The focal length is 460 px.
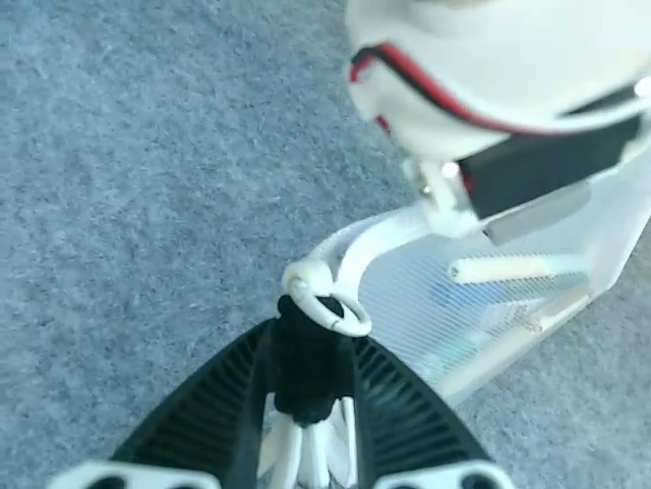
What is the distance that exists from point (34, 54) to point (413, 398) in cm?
30.7

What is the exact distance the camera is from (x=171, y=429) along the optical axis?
8.5 centimetres

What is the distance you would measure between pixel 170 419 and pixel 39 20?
307 mm

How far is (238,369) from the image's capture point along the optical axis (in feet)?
0.335

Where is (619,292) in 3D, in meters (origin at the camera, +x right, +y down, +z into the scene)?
(0.205, 0.035, 0.336)

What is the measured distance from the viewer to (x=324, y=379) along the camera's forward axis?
118 millimetres

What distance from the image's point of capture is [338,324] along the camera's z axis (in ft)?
0.373

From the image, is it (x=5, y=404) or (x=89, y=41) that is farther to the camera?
(x=89, y=41)

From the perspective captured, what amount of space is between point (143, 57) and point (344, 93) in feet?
0.454

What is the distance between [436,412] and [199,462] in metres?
0.046

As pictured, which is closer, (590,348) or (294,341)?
(294,341)

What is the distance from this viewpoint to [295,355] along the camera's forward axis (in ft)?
0.383

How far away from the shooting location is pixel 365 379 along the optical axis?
0.330 feet

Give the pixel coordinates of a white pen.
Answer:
[514,269]

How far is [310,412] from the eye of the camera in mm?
119

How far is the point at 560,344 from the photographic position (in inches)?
11.68

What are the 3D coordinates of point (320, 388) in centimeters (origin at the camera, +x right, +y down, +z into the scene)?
(-0.4, 3.7, 11.8)

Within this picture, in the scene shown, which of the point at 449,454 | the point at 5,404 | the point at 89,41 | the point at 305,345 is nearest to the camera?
the point at 449,454
